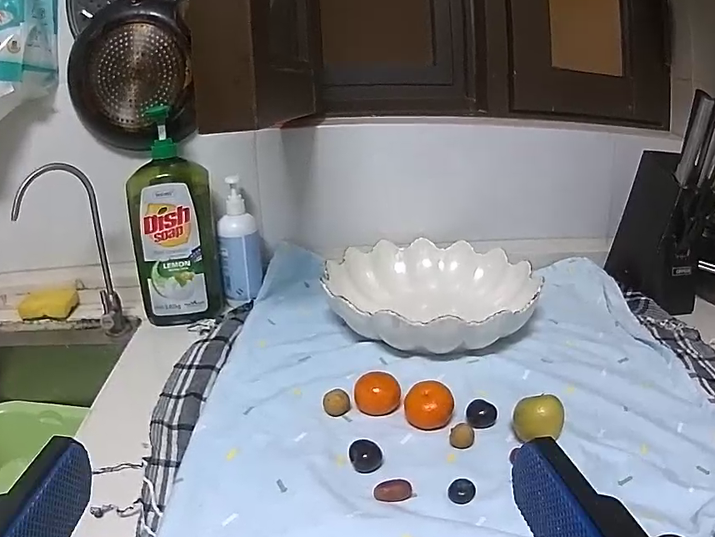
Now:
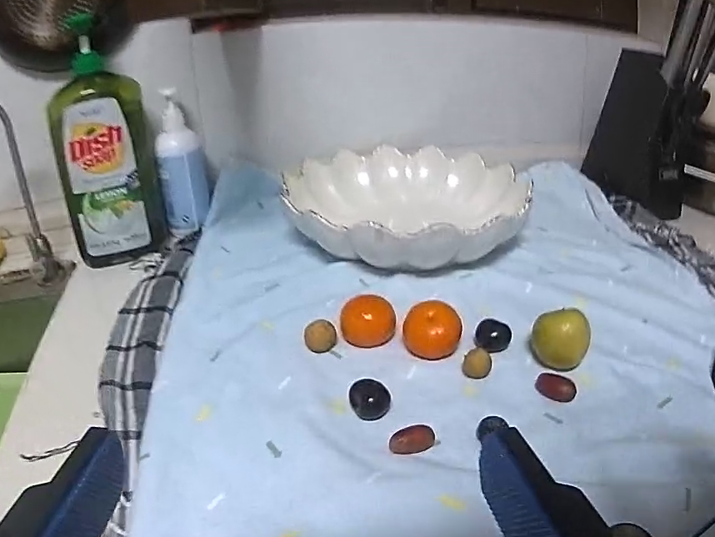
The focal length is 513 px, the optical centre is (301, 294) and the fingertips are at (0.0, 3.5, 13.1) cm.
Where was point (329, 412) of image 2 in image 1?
[331, 463]
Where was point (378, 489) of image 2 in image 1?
[356, 524]
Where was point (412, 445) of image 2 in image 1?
[391, 495]
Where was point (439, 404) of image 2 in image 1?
[422, 465]
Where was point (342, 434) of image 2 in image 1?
[337, 480]
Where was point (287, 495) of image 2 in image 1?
[284, 521]
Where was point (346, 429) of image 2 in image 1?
[341, 477]
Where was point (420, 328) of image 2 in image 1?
[417, 403]
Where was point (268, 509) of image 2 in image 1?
[268, 529]
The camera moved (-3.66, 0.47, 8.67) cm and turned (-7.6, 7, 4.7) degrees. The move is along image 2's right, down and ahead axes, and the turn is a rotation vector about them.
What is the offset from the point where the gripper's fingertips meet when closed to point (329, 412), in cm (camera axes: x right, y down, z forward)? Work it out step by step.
Match in image 1: (331, 463)
Lens distortion: small
With the camera's turn undone = (331, 463) rotated by (7.6, -7, -4.7) degrees = (279, 390)
Parallax in x = 279 − 329 = -50 px
Pixels from centre = 279 − 301 = -22 px
Depth = (focal length × move right − pixels from centre × move ahead) / parallax = (513 × (-3.66) − (-22) × 8.67) / (-50) = (-1877.58 − (-190.74)) / (-50) = -1686.84 / (-50) = 33.7 cm
Right of the camera = (x − centre x) × depth / focal length = (329 − 301) × 33.7 / 513 = 1.8 cm
Down from the camera = (y − centre y) × depth / focal length = (412 − 294) × 33.7 / 513 = 7.8 cm
From the fingertips = (right, down, depth) − fingertips = (1.8, 7.8, 33.7) − (0.0, 3.5, 13.1) = (1.8, 4.3, 20.6) cm
Between the fingers? no
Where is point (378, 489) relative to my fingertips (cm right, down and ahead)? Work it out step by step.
Match in image 1: (356, 524)
Lens distortion: significant, but it mostly cancels in the depth
With the camera's turn undone = (356, 524) rotated by (7.6, -7, -4.7) degrees = (307, 443)
Parallax in x = 307 − 378 = -71 px
Pixels from centre = 307 − 301 = 6 px
Depth = (focal length × move right − pixels from centre × move ahead) / parallax = (513 × (-3.66) − 6 × 8.67) / (-71) = (-1877.58 − 52.02) / (-71) = -1929.6 / (-71) = 27.2 cm
Right of the camera ≈ 4.4 cm
Down from the camera ≈ 10.9 cm
From the fingertips = (right, down, depth) − fingertips = (4.4, 10.9, 27.2) − (0.0, 3.5, 13.1) = (4.4, 7.4, 14.1) cm
Between the fingers? no
